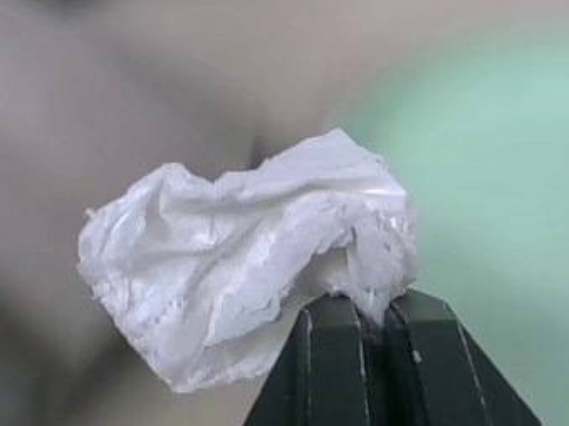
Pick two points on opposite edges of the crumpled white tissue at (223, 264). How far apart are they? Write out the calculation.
Real span ≈ 5.1 cm
Opposite edges: (111, 316), (399, 183)
Apparent span = √((399 - 111)² + (316 - 183)²) = 317 px
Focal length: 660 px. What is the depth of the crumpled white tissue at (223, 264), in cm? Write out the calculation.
Distance = focal length × real span / apparent span = 660 × 5.1 / 317 = 10.6 cm
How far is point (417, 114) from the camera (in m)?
0.241
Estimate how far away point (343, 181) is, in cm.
10.5
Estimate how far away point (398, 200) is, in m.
0.103
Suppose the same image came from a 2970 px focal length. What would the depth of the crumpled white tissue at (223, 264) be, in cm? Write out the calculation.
Distance = focal length × real span / apparent span = 2970 × 5.1 / 317 = 47.8 cm
